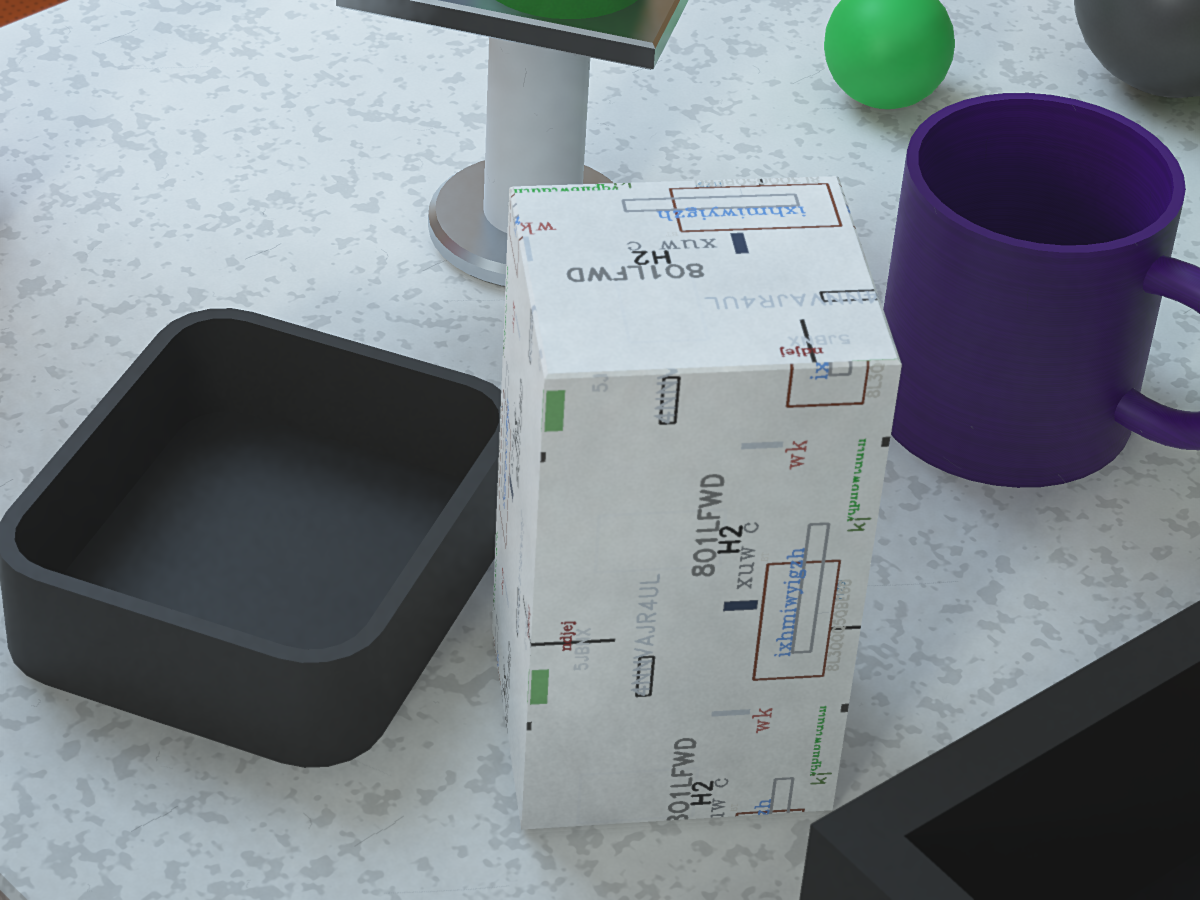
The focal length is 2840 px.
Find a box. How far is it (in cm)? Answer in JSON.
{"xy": [685, 495], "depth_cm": 58.2}
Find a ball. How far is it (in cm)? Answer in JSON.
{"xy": [889, 50], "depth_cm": 84.9}
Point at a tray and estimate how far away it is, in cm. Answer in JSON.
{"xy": [256, 536], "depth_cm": 70.9}
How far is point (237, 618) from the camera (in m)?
0.686
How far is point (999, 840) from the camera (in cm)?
57.5
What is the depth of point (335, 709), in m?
0.644
